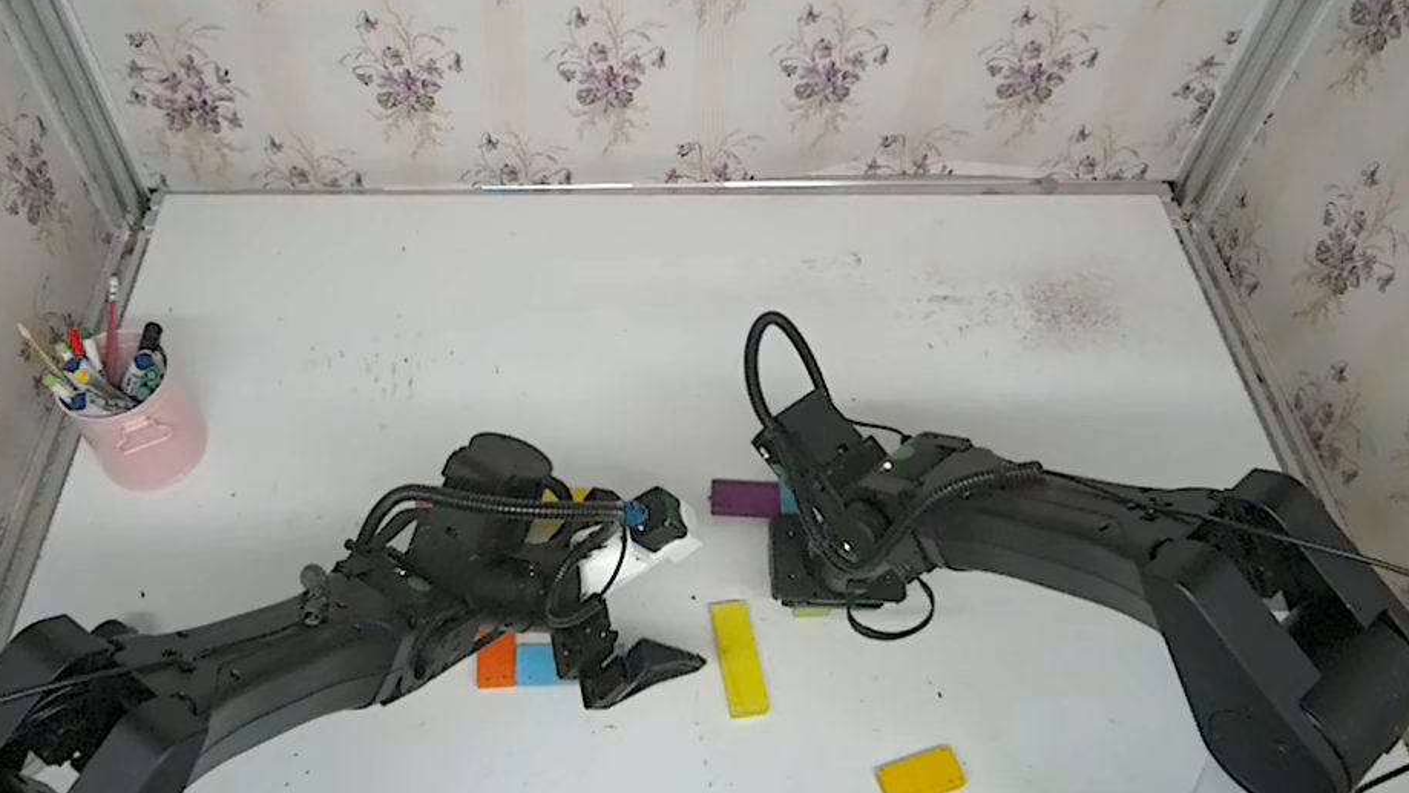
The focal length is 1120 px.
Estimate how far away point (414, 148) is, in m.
1.237
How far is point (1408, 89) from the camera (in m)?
0.969
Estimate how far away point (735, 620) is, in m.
0.920
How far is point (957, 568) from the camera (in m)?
0.656
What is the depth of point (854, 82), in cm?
120.1
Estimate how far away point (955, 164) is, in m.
1.286
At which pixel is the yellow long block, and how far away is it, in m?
(745, 678), 0.884 m
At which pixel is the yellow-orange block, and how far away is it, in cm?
(920, 778), 83.9 cm
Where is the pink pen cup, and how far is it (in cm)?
(155, 444), 94.8 cm
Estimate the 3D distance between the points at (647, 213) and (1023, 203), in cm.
42.3
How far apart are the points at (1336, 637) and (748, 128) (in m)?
0.838
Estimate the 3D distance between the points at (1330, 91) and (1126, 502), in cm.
72.6
